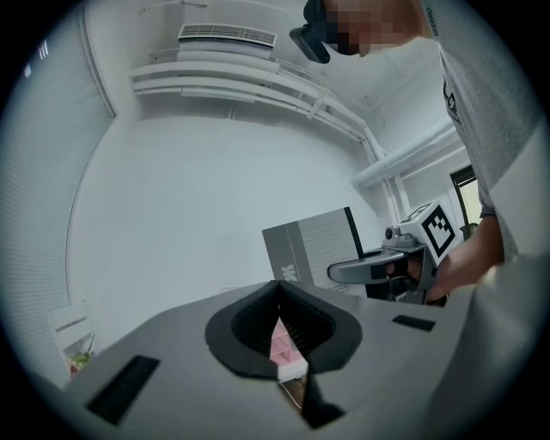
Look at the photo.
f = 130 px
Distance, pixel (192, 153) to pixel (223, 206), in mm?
About 580 mm.
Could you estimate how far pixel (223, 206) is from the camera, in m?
I'd estimate 0.942 m.
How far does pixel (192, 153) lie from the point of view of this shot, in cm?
Approximately 95.2 cm.
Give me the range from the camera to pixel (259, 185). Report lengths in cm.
Somewhere near 109.1 cm.
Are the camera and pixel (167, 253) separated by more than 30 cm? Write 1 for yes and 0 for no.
1
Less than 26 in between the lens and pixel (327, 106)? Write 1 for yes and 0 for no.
0
